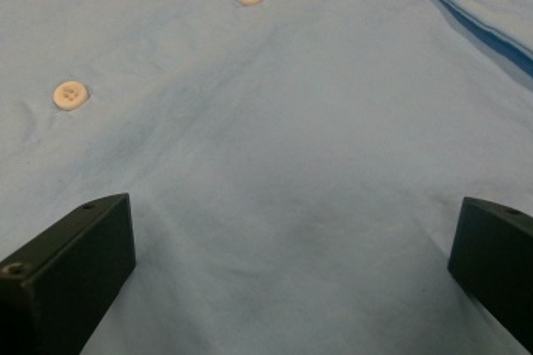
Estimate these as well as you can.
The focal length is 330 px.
How broad is the white button? No need to be exact. Answer: Around 13 mm.
Work out how far the white button is from the camera's viewpoint. No need to be exact. Answer: Around 120 mm.
